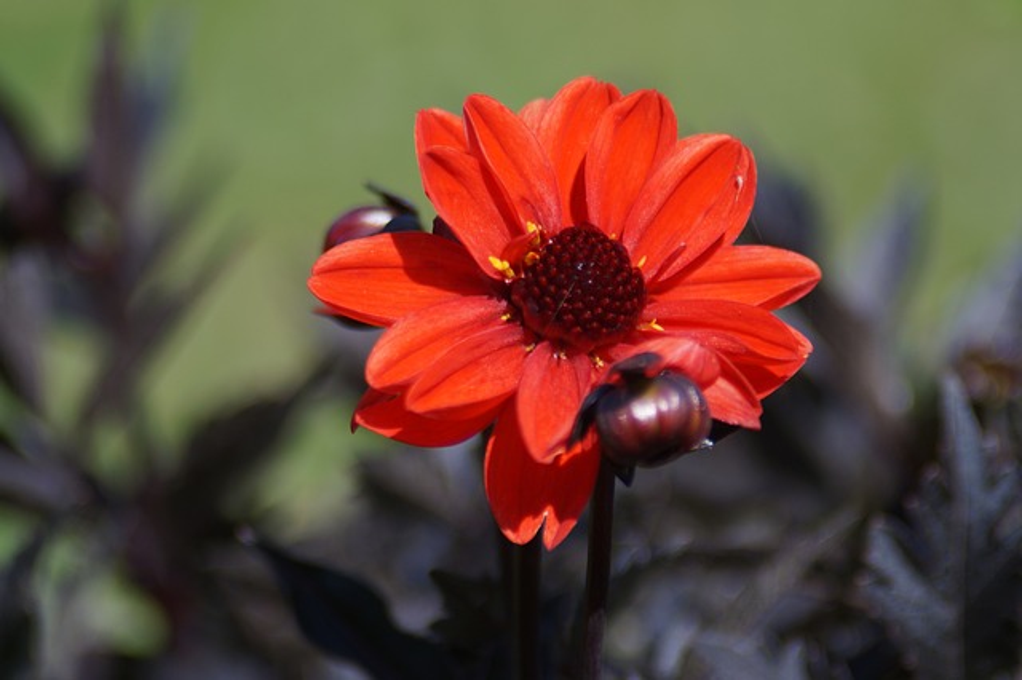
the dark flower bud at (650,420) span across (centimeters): 1.6
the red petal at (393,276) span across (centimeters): 1.3
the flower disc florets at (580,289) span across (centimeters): 2.1
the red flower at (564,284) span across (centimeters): 6.7
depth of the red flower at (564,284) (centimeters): 32.3
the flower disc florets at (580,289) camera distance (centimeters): 31.7
